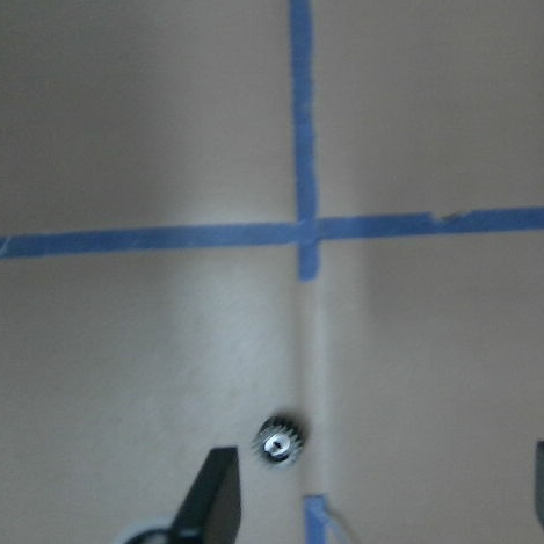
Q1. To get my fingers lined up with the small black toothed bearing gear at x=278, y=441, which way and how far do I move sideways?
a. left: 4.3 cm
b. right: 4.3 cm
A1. a

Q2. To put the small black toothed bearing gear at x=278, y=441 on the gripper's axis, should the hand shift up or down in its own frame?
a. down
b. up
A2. a

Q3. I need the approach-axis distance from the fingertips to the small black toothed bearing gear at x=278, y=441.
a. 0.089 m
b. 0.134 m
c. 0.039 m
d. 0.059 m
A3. a

